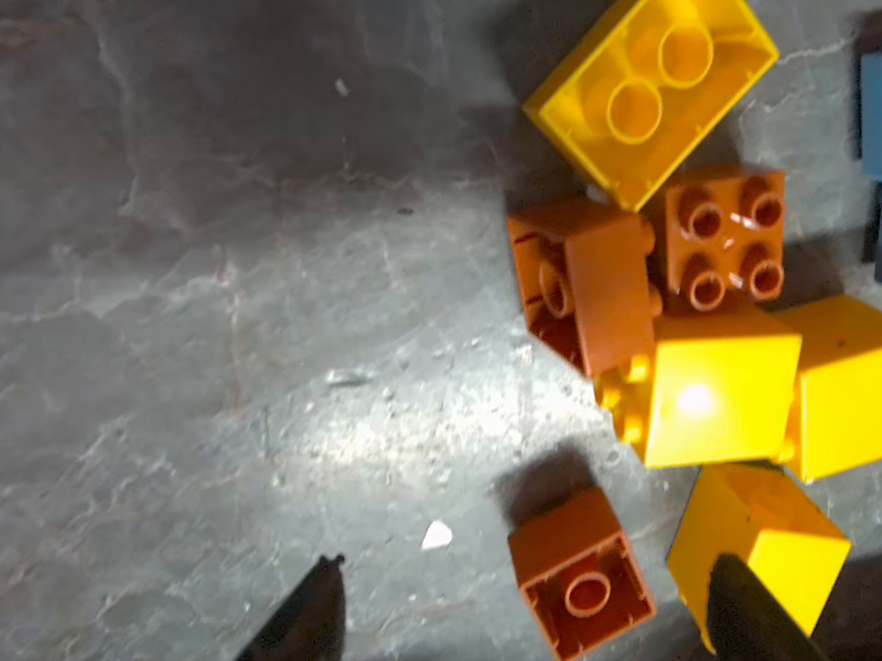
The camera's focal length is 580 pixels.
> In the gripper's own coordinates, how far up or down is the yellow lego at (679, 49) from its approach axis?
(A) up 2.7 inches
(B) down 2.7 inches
(A)
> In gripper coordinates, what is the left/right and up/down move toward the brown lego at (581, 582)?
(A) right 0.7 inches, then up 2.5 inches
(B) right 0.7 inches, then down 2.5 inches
(B)
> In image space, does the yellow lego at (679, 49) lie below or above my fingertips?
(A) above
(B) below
(A)
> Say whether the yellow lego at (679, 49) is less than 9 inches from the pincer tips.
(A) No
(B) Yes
(B)
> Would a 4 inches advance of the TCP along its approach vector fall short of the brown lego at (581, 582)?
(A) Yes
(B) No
(B)
